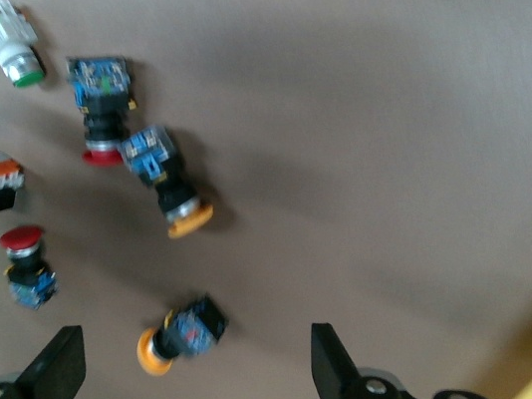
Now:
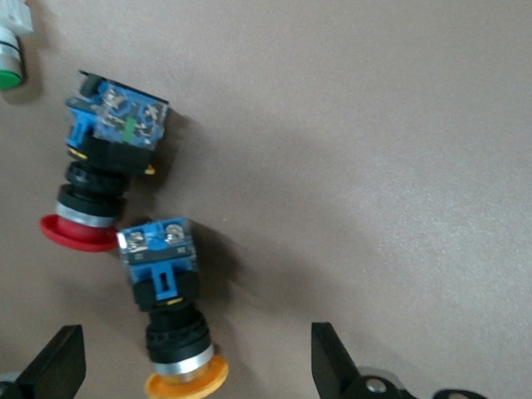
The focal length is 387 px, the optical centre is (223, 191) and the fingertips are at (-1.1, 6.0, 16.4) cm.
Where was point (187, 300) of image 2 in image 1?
[172, 174]
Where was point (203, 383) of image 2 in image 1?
[196, 215]
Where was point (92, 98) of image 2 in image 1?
[77, 72]
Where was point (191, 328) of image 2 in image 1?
[179, 187]
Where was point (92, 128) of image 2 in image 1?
[84, 92]
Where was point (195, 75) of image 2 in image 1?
[142, 28]
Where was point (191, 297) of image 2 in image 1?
[175, 171]
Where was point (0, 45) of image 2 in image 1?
[23, 57]
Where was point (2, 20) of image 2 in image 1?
[17, 40]
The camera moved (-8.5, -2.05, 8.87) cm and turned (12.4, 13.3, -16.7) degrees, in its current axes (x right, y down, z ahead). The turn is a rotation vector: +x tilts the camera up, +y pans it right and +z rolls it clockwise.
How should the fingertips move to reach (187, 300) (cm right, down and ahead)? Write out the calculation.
Same point in image 1: (172, 174)
Lens distortion: small
Corrected for the turn = (172, 174) rotated by (-12.4, -13.3, 16.7) degrees = (71, 230)
Shift in x = 71 - 187 = -116 px
Pixels from centre = 71 - 223 = -152 px
Depth = (focal length · move right - pixels from centre · move ahead) / shift = (387 · (-8.5) - (-152) · 8.87) / (-116) = (-3289.5 - (-1348.24)) / (-116) = -1941.26 / (-116) = 16.7 cm
Right of the camera = (x - centre x) · depth / focal length = (187 - 223) · 16.7 / 387 = -1.6 cm
Down from the camera = (y - centre y) · depth / focal length = (300 - 191) · 16.7 / 387 = 4.7 cm
From the fingertips = (right, down, depth) - fingertips = (-1.6, 4.7, 16.7) - (-1.1, 6.0, 16.4) = (-0.5, -1.3, 0.3) cm
Would the fingertips close on that exact spot? maybe
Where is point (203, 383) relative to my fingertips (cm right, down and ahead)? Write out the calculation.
Same point in image 1: (196, 215)
Lens distortion: small
Corrected for the turn = (196, 215) rotated by (-12.4, -13.3, 16.7) degrees = (81, 280)
Shift in x = 81 - 203 = -122 px
Pixels from centre = 81 - 223 = -142 px
Depth = (focal length · move right - pixels from centre · move ahead) / shift = (387 · (-8.5) - (-142) · 8.87) / (-122) = (-3289.5 - (-1259.54)) / (-122) = -2029.96 / (-122) = 16.6 cm
Right of the camera = (x - centre x) · depth / focal length = (203 - 223) · 16.6 / 387 = -0.9 cm
Down from the camera = (y - centre y) · depth / focal length = (383 - 191) · 16.6 / 387 = 8.2 cm
From the fingertips = (right, down, depth) - fingertips = (-0.9, 8.2, 16.6) - (-1.1, 6.0, 16.4) = (0.2, 2.2, 0.2) cm
Would the fingertips close on that exact spot? no
